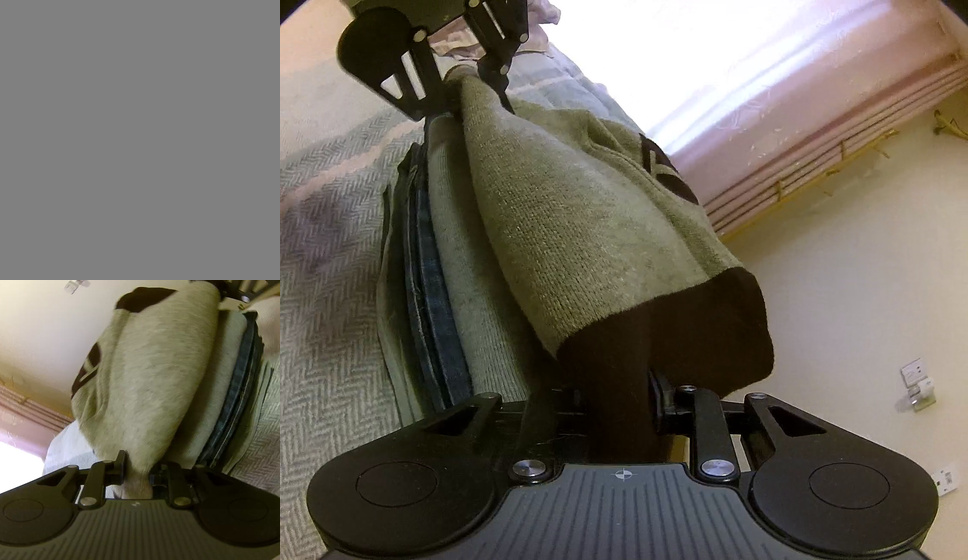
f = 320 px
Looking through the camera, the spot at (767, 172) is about 1.8 metres away.
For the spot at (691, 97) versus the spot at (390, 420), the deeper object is the spot at (691, 97).
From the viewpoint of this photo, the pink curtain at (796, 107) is 1.5 metres away.
